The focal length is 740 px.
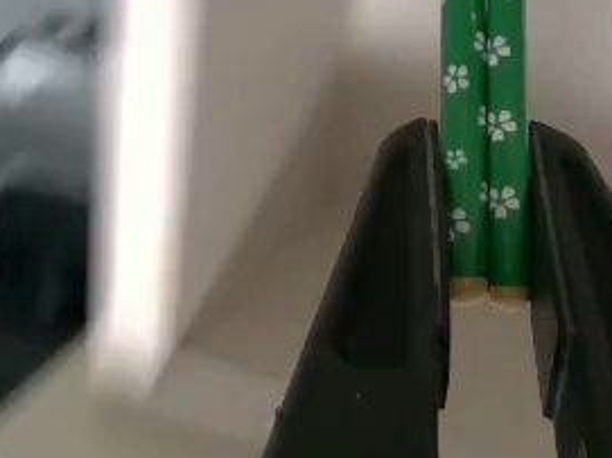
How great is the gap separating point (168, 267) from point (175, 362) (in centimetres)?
4.3

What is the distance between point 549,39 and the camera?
0.923ft

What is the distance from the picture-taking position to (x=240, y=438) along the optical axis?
0.710ft

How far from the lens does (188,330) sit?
0.242 meters

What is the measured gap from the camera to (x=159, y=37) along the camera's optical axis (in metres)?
0.169

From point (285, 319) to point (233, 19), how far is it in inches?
4.13

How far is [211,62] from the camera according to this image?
18.9 centimetres

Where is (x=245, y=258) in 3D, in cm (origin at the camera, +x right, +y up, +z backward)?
(-2.0, -1.0, -26.6)

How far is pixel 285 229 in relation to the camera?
0.298 metres

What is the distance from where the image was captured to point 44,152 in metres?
0.611

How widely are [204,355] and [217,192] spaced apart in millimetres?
52

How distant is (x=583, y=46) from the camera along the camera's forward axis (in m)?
0.278

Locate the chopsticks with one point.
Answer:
(473,28)

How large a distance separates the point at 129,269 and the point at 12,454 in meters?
0.056

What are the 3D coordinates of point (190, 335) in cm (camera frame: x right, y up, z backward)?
(-3.5, -3.3, -24.4)
